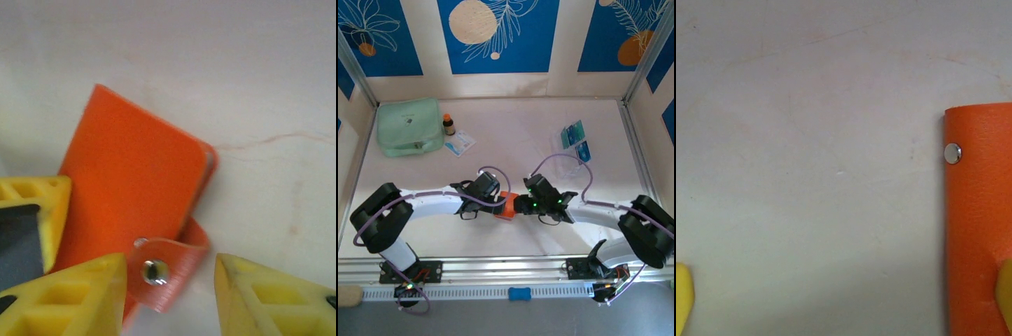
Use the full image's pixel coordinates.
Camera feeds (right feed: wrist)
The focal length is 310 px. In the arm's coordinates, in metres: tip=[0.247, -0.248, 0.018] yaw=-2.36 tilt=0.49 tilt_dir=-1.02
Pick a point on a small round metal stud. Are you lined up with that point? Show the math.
Small round metal stud: pixel (952, 153)
Where the gripper would land: (841, 271)
Offset right in the image ~ 0.033 m
Offset up in the image ~ 0.036 m
Image right, in the arm's axes = (cos(yaw), sin(yaw)) = (cos(-2.36), sin(-2.36)) = (-0.710, -0.704)
Image up, in the arm's axes = (-sin(yaw), cos(yaw)) = (0.704, -0.710)
Move = offset right * image right + offset up * image up = 0.033 * (-0.710, -0.704) + 0.036 * (0.704, -0.710) = (0.002, -0.049) m
Goal = tip + move = (0.247, -0.248) + (0.002, -0.049) = (0.249, -0.297) m
Length of the move = sqrt(0.002**2 + (-0.049)**2) = 0.049 m
Lined up (within 0.02 m)? 0.049 >= 0.02, so no
